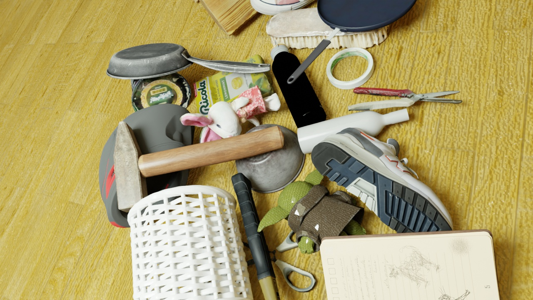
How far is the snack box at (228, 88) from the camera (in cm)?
86.3
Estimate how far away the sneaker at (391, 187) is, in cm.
61.7
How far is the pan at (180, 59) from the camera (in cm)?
82.5
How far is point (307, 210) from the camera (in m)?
0.595
